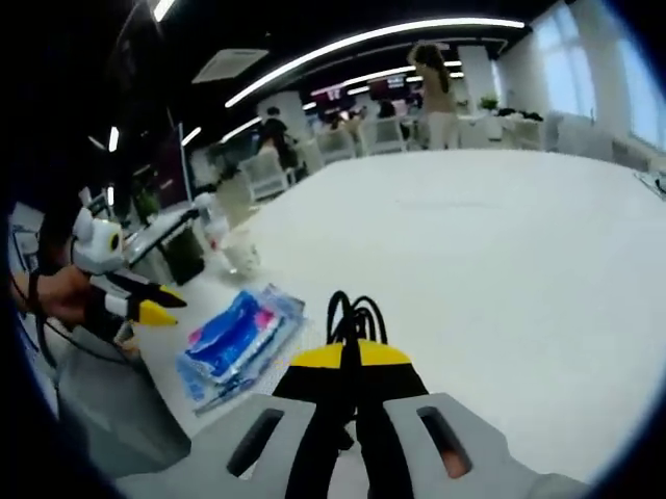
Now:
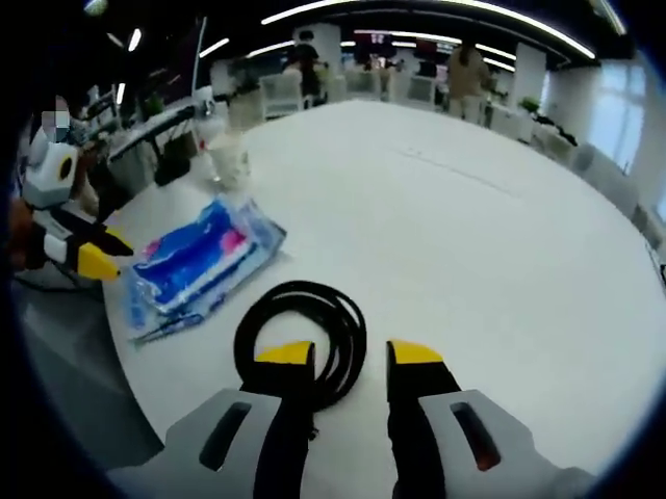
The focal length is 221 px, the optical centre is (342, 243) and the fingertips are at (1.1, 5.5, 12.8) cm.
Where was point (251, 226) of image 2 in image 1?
[276, 304]
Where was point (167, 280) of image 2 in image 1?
[217, 358]
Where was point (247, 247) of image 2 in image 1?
[277, 321]
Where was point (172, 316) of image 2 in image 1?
[228, 385]
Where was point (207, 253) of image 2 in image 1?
[246, 331]
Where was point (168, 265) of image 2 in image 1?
[215, 347]
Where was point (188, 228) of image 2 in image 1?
[224, 315]
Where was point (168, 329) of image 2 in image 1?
[226, 395]
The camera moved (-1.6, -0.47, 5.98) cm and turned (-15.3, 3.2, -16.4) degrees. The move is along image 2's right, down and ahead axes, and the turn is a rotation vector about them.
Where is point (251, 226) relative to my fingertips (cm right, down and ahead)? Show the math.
Same point in image 1: (276, 304)
Lens distortion: small
Without the rotation = (276, 304) rotated by (15.3, -3.2, 16.4) degrees = (258, 222)
Shift in x = 258 - 251 = 7 px, too small to triangulate
Estimated depth ~ 22.7 cm
Right of the camera ~ -10.0 cm
Down from the camera ~ -1.9 cm
From the fingertips = (right, down, depth) - fingertips = (-10.0, -1.9, 22.7) - (1.1, 5.5, 12.8) = (-11.1, -7.4, 9.9) cm
Between the fingers? no
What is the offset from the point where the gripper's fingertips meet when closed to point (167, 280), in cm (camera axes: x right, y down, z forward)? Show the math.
Same point in image 1: (217, 358)
Lens distortion: too large to triangulate
Estimated depth ~ 17.0 cm
Right of the camera ~ -17.9 cm
Down from the camera ~ 3.7 cm
From the fingertips = (right, down, depth) - fingertips = (-17.9, 3.7, 17.0) - (1.1, 5.5, 12.8) = (-19.0, -1.8, 4.2) cm
Between the fingers? no
